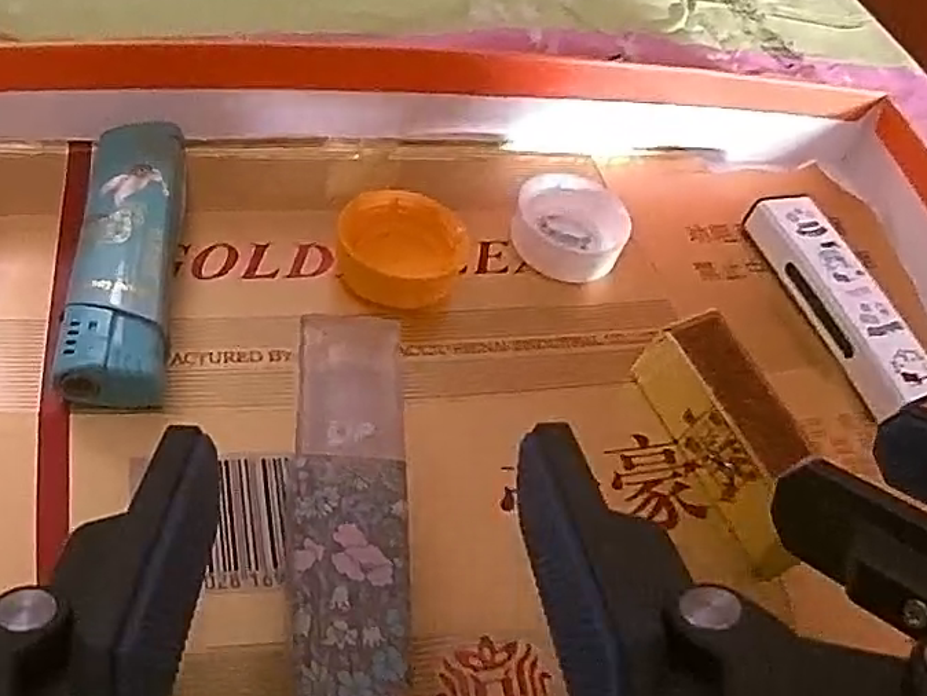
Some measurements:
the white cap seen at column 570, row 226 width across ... 3.0 centimetres
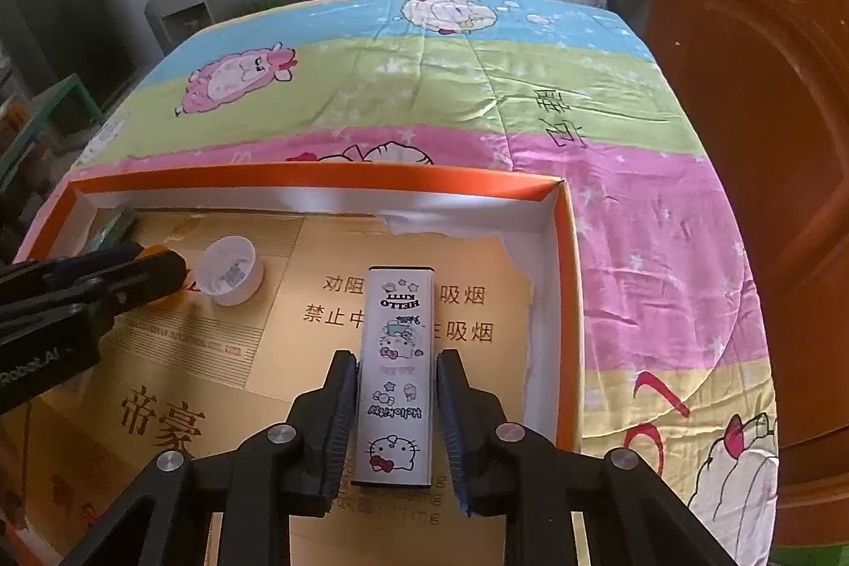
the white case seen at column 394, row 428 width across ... 2.3 centimetres
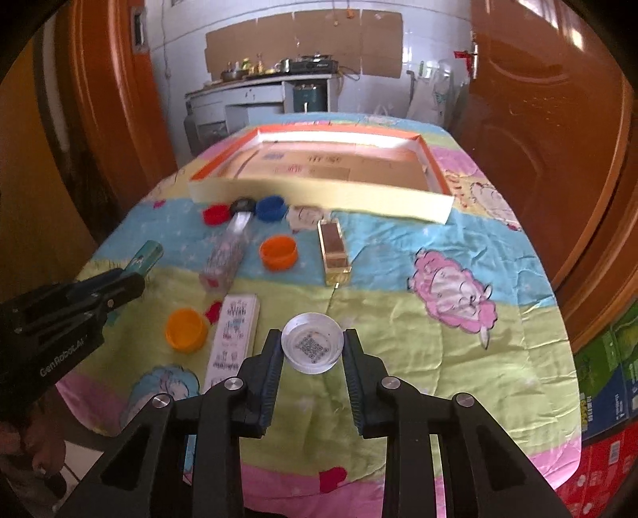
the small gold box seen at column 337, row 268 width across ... 1.8 centimetres
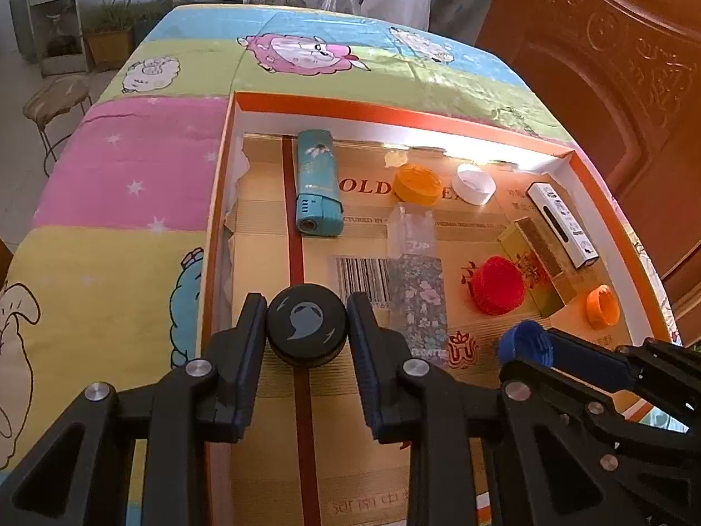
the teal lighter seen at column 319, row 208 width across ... 2.1 centimetres
